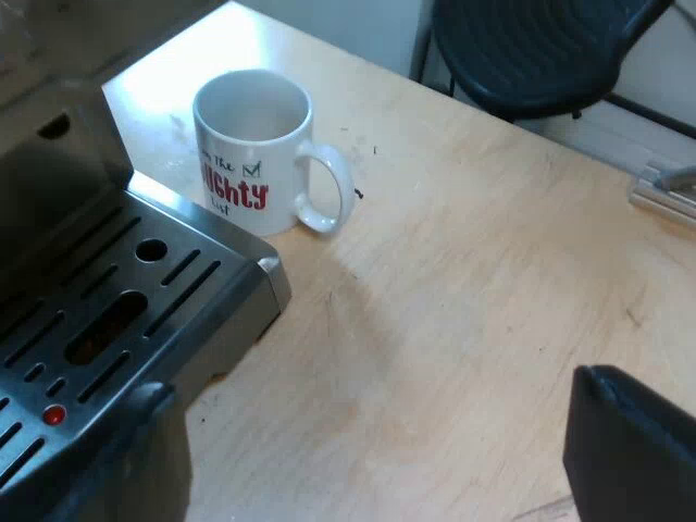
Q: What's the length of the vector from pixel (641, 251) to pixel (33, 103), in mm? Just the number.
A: 461
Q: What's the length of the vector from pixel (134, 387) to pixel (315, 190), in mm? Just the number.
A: 239
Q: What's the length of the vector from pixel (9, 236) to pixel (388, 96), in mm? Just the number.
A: 363
